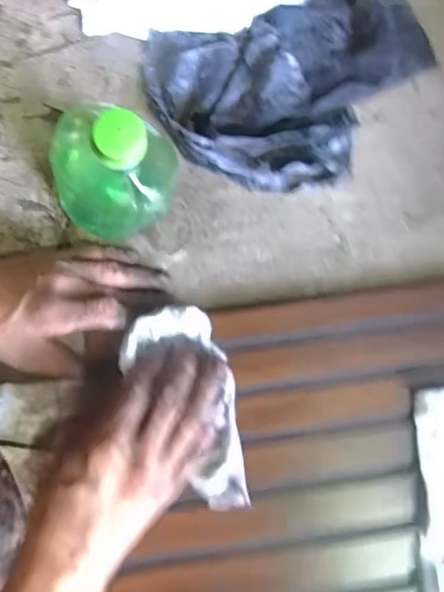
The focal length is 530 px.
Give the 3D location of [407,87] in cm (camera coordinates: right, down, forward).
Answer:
(17.1, -19.6, 48.2)

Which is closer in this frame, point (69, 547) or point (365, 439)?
point (69, 547)

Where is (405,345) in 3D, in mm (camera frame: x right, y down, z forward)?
(135, 25, 463)

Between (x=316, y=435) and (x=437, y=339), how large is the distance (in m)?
0.12

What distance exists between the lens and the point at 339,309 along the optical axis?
0.46 m

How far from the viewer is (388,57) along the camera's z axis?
1.508ft

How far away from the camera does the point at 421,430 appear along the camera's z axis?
46.0 cm

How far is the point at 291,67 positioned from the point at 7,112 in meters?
0.27

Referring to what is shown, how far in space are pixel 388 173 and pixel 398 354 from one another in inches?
5.96

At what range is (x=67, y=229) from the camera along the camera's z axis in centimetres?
45.0

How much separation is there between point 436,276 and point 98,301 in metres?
0.28

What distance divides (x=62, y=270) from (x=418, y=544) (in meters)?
0.31

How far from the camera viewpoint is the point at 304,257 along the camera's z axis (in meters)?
0.47

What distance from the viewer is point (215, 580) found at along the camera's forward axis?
43.8 centimetres

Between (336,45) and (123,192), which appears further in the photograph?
(336,45)

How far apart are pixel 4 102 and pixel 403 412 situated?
41.8 cm

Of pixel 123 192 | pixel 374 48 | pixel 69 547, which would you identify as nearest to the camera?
pixel 69 547

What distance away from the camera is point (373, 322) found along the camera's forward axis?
1.525ft

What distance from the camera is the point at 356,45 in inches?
18.20

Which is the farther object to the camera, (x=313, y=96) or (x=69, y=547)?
(x=313, y=96)

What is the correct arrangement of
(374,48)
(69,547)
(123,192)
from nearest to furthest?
(69,547) < (123,192) < (374,48)

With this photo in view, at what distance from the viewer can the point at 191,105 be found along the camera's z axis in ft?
1.53

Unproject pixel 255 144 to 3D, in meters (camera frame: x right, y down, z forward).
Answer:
(0.029, -0.131, 0.441)
